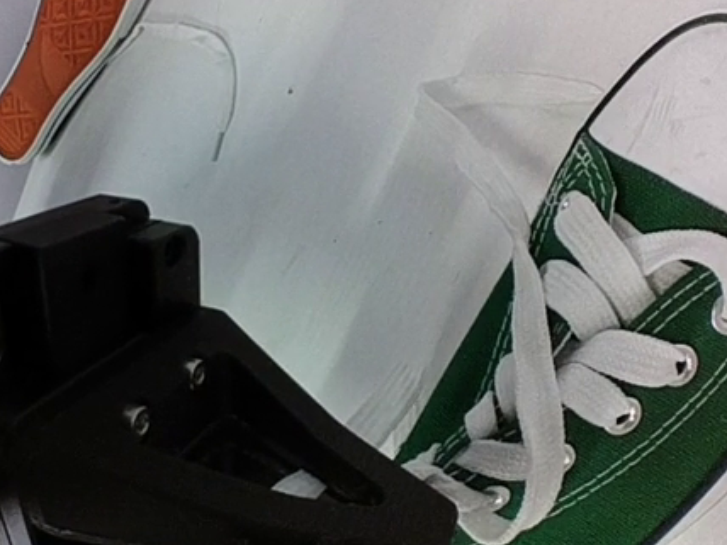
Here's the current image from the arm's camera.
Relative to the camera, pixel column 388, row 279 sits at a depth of 228 millimetres.
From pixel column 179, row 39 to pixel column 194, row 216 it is 139 millimetres.
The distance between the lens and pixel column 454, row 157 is 217 millimetres.
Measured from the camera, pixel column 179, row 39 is 363 millimetres away.
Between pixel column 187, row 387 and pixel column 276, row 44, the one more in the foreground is pixel column 187, row 387.
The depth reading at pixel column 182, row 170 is 332 millimetres.
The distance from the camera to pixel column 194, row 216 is 317 millimetres.
